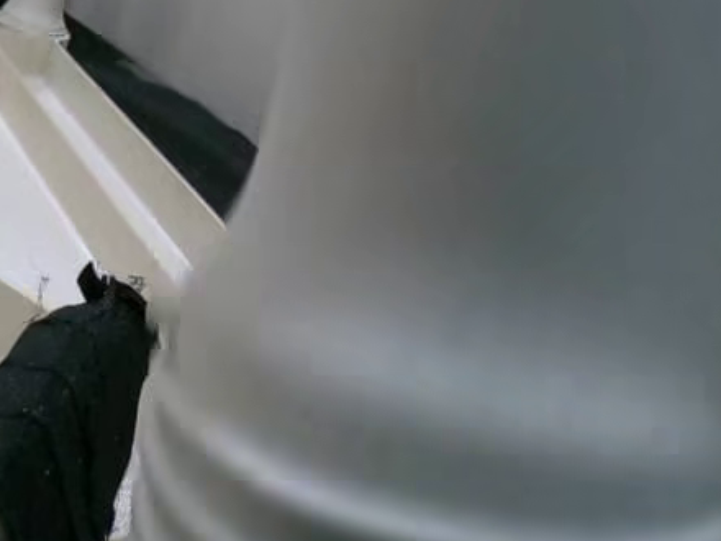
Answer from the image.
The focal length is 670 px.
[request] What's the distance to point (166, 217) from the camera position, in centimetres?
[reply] 31.4 cm
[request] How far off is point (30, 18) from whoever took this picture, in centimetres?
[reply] 44.1 cm
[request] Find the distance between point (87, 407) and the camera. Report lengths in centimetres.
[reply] 7.2 cm
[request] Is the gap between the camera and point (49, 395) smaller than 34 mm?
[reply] Nope
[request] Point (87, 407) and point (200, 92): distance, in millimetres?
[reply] 571 mm
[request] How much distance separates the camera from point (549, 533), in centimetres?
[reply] 6.8 cm
